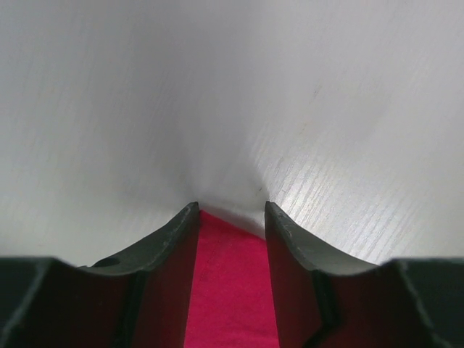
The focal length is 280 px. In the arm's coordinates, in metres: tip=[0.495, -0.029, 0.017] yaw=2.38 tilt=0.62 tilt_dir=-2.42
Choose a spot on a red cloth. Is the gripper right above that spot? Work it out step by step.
Red cloth: at (230, 312)
Where the gripper would land: (229, 207)
Offset right in the image ~ -0.001 m
Offset up in the image ~ -0.064 m
Image right, in the arm's axes = (cos(yaw), sin(yaw)) = (cos(2.38), sin(2.38)) = (-0.724, 0.690)
Image up, in the arm's axes = (-sin(yaw), cos(yaw)) = (-0.690, -0.724)
Move = offset right * image right + offset up * image up = -0.001 * (-0.724, 0.690) + (-0.064) * (-0.690, -0.724) = (0.045, 0.046) m
Target = tip + move = (0.495, -0.029) + (0.045, 0.046) = (0.540, 0.017) m
Distance to move = sqrt(0.045**2 + 0.046**2) = 0.064 m
Lined up (within 0.02 m)? 0.064 >= 0.02, so no
